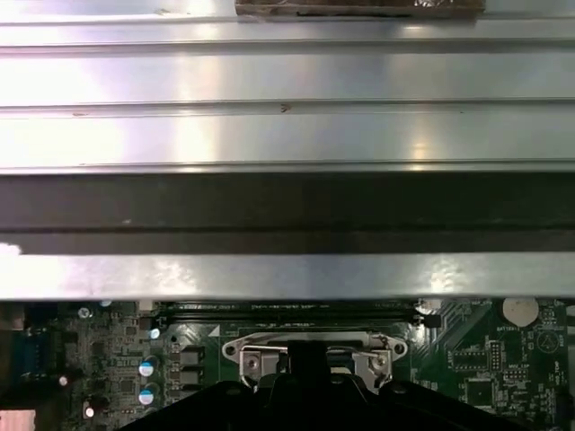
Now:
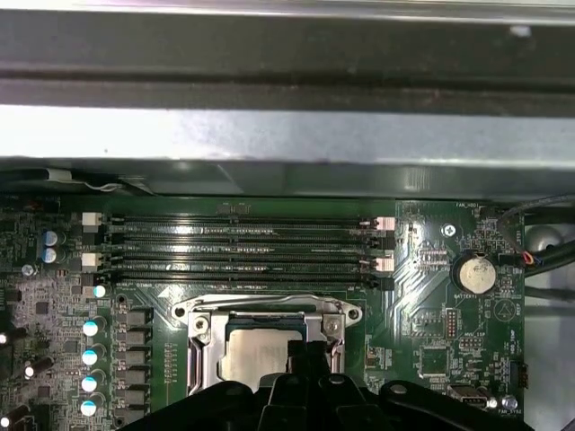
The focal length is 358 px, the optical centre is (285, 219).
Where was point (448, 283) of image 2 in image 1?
[491, 316]
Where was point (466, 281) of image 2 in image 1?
[509, 314]
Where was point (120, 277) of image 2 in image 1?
[173, 319]
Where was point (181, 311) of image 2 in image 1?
[232, 349]
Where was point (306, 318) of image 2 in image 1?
[354, 354]
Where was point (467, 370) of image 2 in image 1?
[513, 402]
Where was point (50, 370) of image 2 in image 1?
[107, 409]
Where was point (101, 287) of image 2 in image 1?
[157, 330]
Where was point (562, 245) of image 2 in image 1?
out of view
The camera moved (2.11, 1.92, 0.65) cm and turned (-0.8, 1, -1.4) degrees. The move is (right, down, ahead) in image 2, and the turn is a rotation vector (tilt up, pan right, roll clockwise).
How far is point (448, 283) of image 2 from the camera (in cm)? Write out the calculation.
Same point in image 1: (491, 316)
Lens distortion: small
Without the rotation = (491, 316) rotated by (0.8, -1, 1.4) degrees = (480, 315)
Disparity in x = 480 - 448 = 32 px
Pixels from centre = 480 - 285 = 195 px
Depth = (focal length * move right - pixels from centre * move ahead) / disparity = (358 * 2.11 - 195 * 0.65) / 32 = (755.38 - 126.75) / 32 = 628.63 / 32 = 19.6 cm
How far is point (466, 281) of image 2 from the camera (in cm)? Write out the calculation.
Same point in image 1: (509, 314)
Lens distortion: small
Without the rotation = (509, 314) rotated by (0.8, -1, 1.4) degrees = (497, 313)
Disparity in y = 313 - 281 = 32 px
Pixels from centre = 313 - 219 = 94 px
Depth = (focal length * move down - pixels from centre * move ahead) / disparity = (358 * 1.92 - 94 * 0.65) / 32 = (687.36 - 61.1) / 32 = 626.26 / 32 = 19.6 cm
